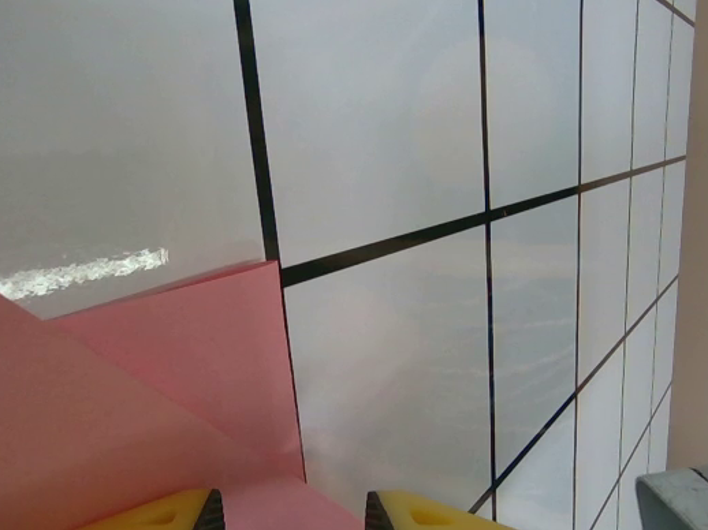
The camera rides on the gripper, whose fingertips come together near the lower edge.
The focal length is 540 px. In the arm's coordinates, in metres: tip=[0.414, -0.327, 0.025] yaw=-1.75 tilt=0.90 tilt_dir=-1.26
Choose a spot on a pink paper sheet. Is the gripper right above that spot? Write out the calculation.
Pink paper sheet: at (2, 436)
Where the gripper would land: (237, 491)
Offset right in the picture ≈ -0.042 m
Offset up in the picture ≈ 0.020 m
Picture right, in the arm's axes = (cos(yaw), sin(yaw)) = (cos(-1.75), sin(-1.75)) = (-0.178, -0.984)
Picture up, in the arm's axes = (-sin(yaw), cos(yaw)) = (0.984, -0.178)
Move = offset right × picture right + offset up × picture up = -0.042 × (-0.178, -0.984) + 0.020 × (0.984, -0.178) = (0.027, 0.038) m
New position = tip + move = (0.414, -0.327) + (0.027, 0.038) = (0.441, -0.289) m
Distance to move = √(0.027² + 0.038²) = 0.047 m
Lined up (within 0.02 m)? 0.047 ≥ 0.02, so no
